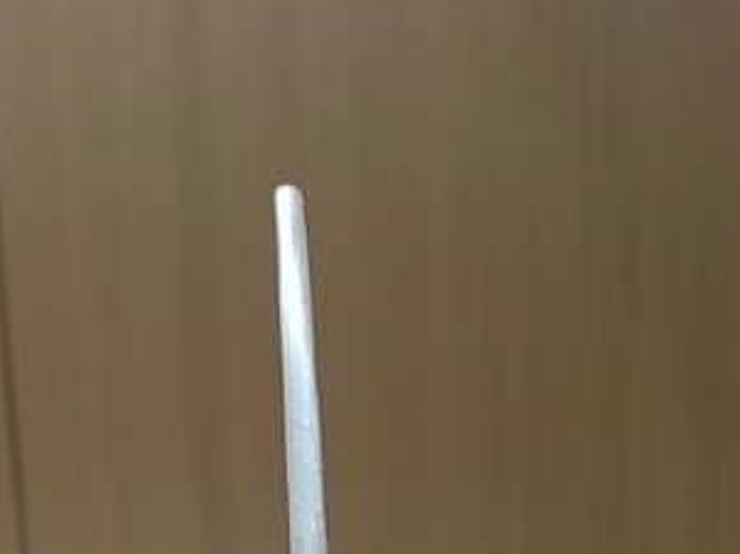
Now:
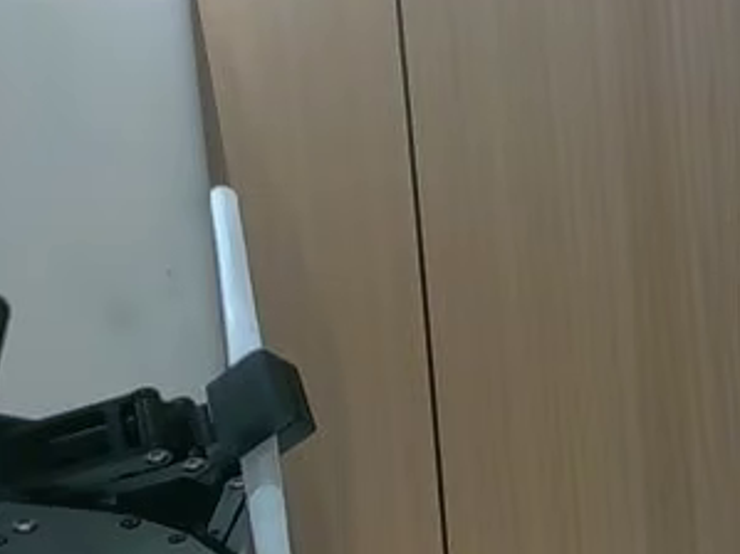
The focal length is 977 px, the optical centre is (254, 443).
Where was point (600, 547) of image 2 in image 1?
[155, 477]
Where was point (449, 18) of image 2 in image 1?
out of view
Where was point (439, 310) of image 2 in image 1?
[12, 259]
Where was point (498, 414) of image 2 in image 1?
[67, 358]
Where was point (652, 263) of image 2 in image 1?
[196, 224]
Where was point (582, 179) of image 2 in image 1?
[139, 145]
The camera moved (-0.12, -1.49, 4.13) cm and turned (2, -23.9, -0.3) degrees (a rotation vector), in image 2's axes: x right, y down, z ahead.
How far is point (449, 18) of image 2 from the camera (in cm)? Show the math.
Same point in image 1: out of view, so can't triangulate
Depth ~ 57.2 cm
